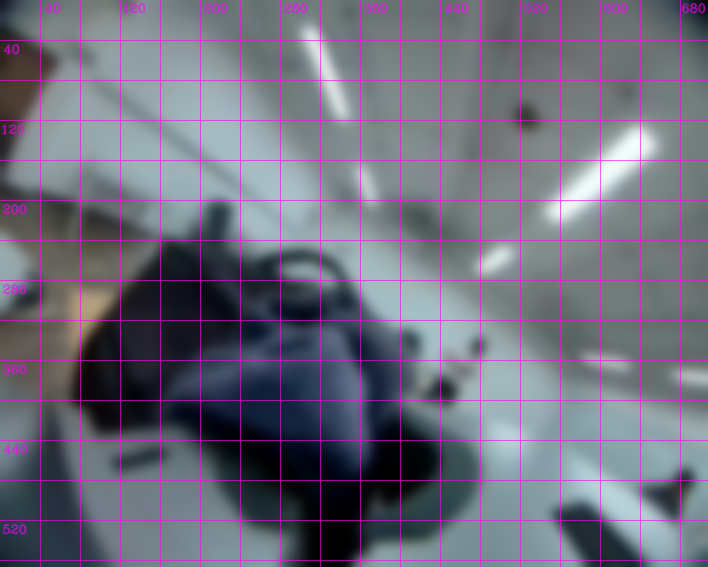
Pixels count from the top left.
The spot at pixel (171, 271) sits 0.15 meters from the camera.
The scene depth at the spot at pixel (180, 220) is 2.52 meters.
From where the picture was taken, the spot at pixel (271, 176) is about 3.45 meters away.
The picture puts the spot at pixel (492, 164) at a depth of 2.18 meters.
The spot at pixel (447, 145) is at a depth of 2.33 meters.
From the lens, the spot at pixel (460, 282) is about 4.35 meters away.
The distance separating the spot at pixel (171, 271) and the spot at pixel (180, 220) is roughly 3.67 meters.
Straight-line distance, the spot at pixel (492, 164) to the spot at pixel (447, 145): 0.66 meters.
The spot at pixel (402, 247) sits 4.91 meters from the camera.
